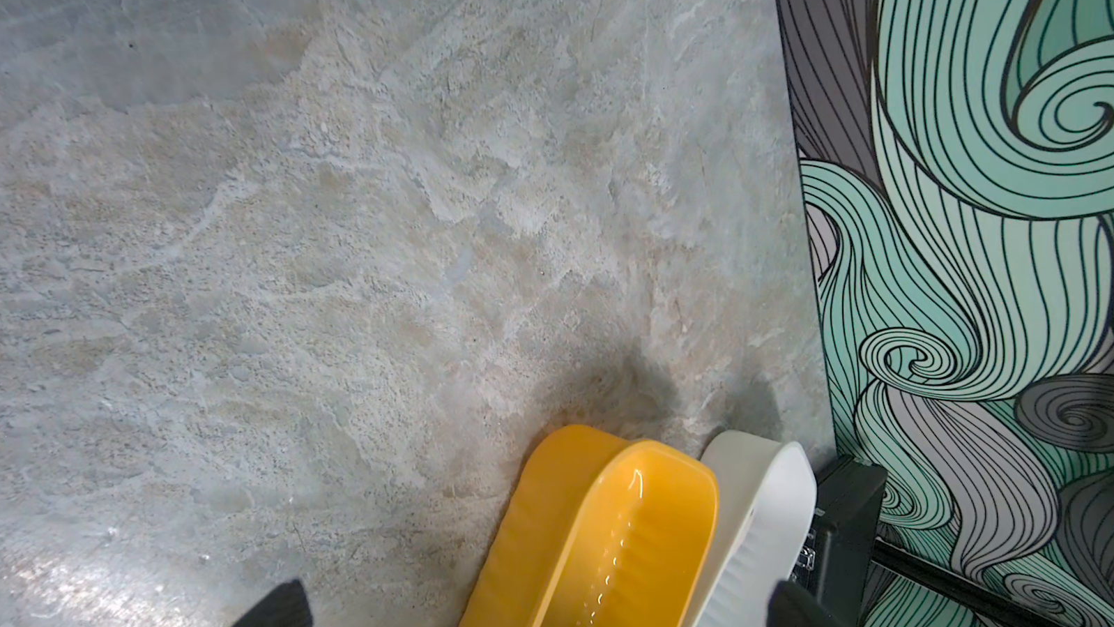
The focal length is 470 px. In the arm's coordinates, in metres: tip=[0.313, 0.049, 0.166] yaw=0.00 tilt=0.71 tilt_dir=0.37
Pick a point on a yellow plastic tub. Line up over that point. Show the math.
Yellow plastic tub: pixel (588, 578)
Spot straight below the gripper: (320, 387)
Error right in the picture ~ 0.183 m
Error up in the picture ~ -0.193 m
Picture right, in the arm's axes = (cos(yaw), sin(yaw)) = (cos(0.00), sin(0.00)) = (1.000, 0.000)
Picture up, in the arm's axes = (-sin(yaw), cos(yaw)) = (0.000, 1.000)
Move = error right * picture right + error up * picture up = 0.183 * (1.000, 0.000) + (-0.193) * (0.000, 1.000) = (0.183, -0.193) m
New position = tip + move = (0.313, 0.049) + (0.183, -0.193) = (0.496, -0.144) m
Distance to move = sqrt(0.183**2 + (-0.193)**2) = 0.266 m
Already lined up (within 0.02 m)? 0.266 >= 0.02, so no
